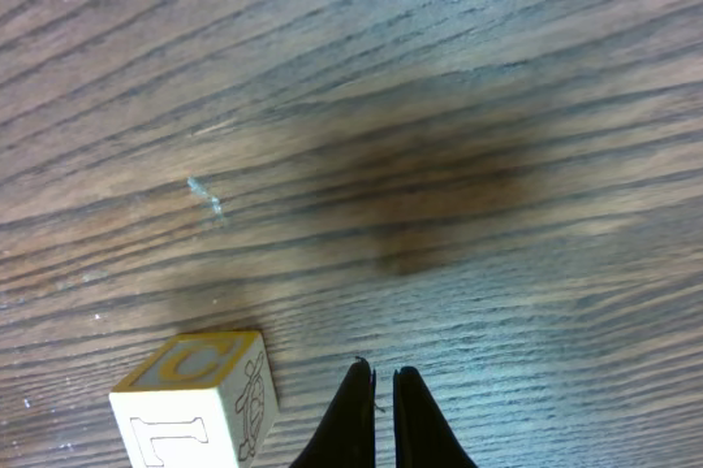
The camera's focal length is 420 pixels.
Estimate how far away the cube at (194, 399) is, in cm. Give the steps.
True size ≈ 4.5 cm
Edge pixels: (111, 399), (276, 399)
Size in the image = 276 - 111 = 165 px
Distance from the camera = focal length · true size / size in the image = 420 · 4.5 / 165 = 11.5 cm
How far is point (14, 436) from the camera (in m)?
0.15
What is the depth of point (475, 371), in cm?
12.9
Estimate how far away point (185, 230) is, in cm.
12.4
